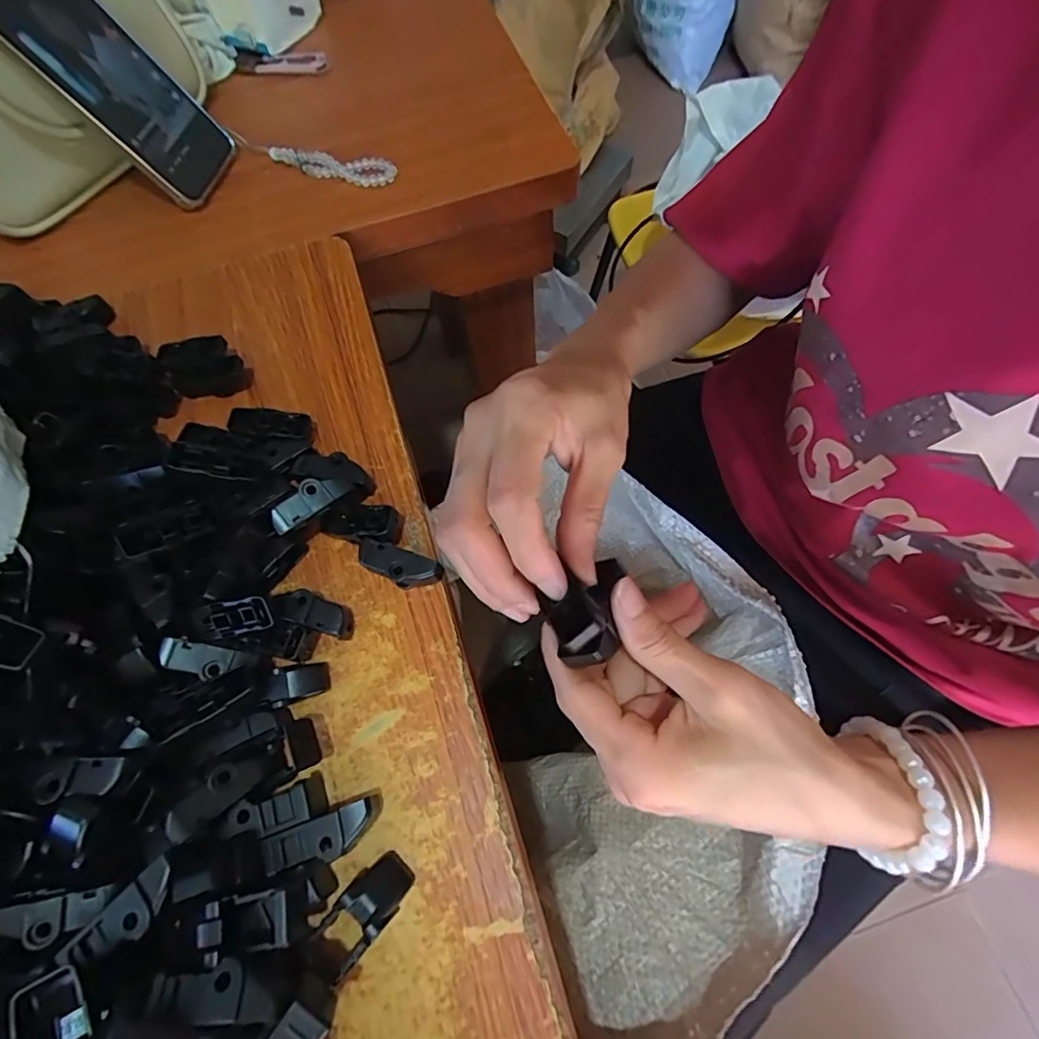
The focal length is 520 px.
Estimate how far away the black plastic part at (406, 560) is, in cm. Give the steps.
Edges: (358, 550), (441, 580)
Physical size ≈ 4.9 cm
Size in pixels = √((441 - 358)² + (580 - 550)²) = 88 px
Depth = focal length · physical size / size in pixels = 520 · 4.9 / 88 = 29.0 cm
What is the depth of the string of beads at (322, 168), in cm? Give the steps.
Edges: (269, 158), (398, 172)
Physical size ≈ 10.7 cm
Size in pixels = √((398 - 269)² + (172 - 158)²) = 130 px
Depth = focal length · physical size / size in pixels = 520 · 10.7 / 130 = 42.8 cm
